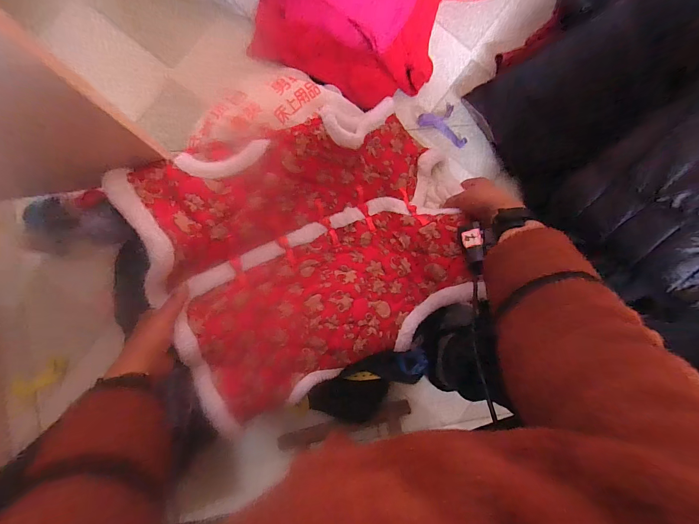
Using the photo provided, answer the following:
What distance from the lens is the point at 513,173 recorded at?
65.7 centimetres

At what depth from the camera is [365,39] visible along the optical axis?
0.576 metres

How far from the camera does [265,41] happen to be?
23.55 inches

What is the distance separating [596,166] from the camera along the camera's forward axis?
0.493 m

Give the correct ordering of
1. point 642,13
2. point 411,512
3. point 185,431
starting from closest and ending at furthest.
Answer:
1. point 411,512
2. point 185,431
3. point 642,13

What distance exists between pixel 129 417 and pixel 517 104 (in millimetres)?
770

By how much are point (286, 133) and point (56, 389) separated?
59.9cm

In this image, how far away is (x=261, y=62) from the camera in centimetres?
62.1

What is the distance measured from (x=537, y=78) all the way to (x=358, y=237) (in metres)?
0.437

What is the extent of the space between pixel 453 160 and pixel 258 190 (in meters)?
0.389

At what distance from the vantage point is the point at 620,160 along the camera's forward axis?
465 mm

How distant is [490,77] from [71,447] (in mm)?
833

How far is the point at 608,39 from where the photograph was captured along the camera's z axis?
55.2cm

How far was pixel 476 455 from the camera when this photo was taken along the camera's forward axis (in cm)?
18.8

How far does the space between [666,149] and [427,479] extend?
1.717ft

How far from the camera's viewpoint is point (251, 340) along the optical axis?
1.691ft

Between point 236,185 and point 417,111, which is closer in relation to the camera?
point 236,185

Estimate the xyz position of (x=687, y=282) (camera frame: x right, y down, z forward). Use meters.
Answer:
(0.448, 0.027, 0.440)

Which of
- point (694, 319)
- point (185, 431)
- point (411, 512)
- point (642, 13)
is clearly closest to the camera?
point (411, 512)

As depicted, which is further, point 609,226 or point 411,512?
point 609,226

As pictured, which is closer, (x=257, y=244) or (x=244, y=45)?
(x=257, y=244)

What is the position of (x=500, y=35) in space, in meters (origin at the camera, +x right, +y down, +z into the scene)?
(0.306, -0.459, 0.674)

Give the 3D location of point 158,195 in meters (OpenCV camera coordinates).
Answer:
(-0.250, -0.087, 0.433)
